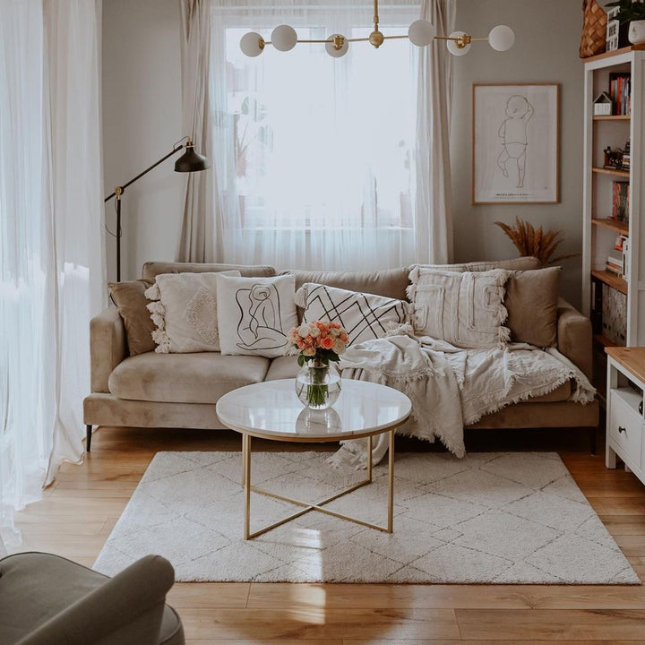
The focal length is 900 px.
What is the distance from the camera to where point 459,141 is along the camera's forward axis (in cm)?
539

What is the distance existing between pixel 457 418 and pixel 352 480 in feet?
1.95

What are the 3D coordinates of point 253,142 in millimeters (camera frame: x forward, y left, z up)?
(5316, 409, 1058)

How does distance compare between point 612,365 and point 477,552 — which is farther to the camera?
point 612,365

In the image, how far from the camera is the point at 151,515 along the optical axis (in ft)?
12.0

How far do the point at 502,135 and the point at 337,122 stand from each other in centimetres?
99

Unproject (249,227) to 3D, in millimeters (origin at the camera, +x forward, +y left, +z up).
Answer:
(5379, 435, 563)

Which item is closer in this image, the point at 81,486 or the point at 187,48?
the point at 81,486

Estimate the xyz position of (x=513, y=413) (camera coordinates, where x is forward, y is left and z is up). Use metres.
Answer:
(4.28, -0.91, -0.43)

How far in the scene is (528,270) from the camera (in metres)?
4.83

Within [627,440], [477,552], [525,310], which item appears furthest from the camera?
[525,310]

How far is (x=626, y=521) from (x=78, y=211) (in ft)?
9.72

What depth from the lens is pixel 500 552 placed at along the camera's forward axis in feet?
10.8

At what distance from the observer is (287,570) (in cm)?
317

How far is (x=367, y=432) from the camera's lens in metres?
3.28

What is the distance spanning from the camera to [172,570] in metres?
1.71

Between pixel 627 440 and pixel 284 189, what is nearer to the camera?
pixel 627 440

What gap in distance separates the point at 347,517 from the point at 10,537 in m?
1.28

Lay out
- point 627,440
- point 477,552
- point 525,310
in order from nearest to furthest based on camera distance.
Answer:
point 477,552 → point 627,440 → point 525,310

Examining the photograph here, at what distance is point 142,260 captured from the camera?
218 inches

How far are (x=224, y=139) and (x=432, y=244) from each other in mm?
1365

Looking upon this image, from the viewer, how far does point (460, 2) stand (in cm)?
525

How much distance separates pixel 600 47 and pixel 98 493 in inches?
134
